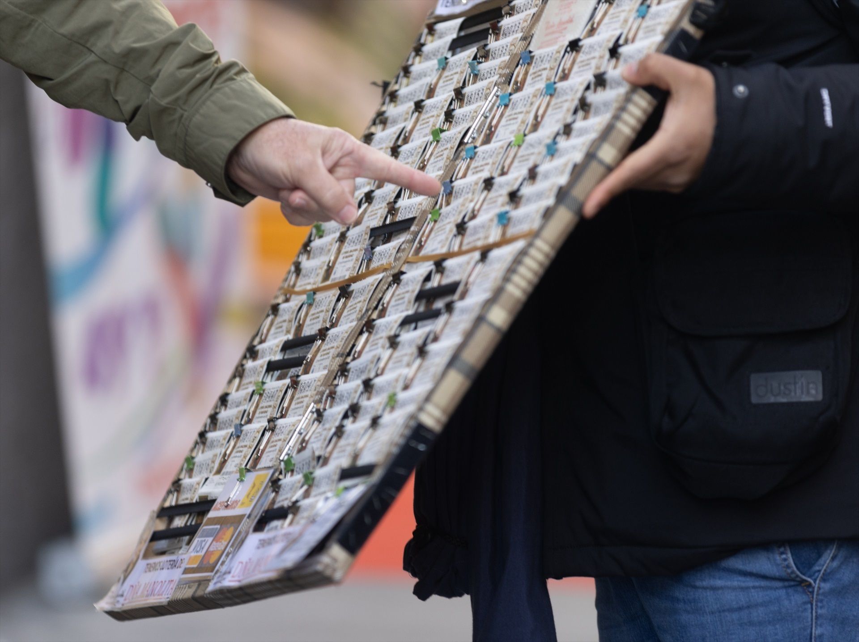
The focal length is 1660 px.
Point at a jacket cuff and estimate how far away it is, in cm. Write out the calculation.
Position in the image: (728, 129)
Endpoints: (712, 193), (740, 69)
Size in the image = sqrt((740 - 712)^2 + (193 - 69)^2) = 127 px
Physical size: about 10.5 cm
Distance = focal length * physical size / size in the image = 1660 * 10.5 / 127 = 137.2 cm
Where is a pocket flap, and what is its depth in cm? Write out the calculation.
Position in the image: (753, 272)
Endpoints: (655, 279), (851, 267)
Size in the image = sqrt((851 - 655)^2 + (279 - 267)^2) = 196 px
Physical size: about 17.7 cm
Distance = focal length * physical size / size in the image = 1660 * 17.7 / 196 = 149.9 cm
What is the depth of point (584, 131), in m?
1.400
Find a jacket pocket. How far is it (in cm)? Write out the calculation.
Position in the image: (750, 348)
Endpoints: (732, 495), (765, 212)
Size in the image = sqrt((765 - 732)^2 + (495 - 212)^2) = 285 px
Physical size: about 25.6 cm
Distance = focal length * physical size / size in the image = 1660 * 25.6 / 285 = 149.1 cm
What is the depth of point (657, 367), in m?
1.529
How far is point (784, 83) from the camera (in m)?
1.401
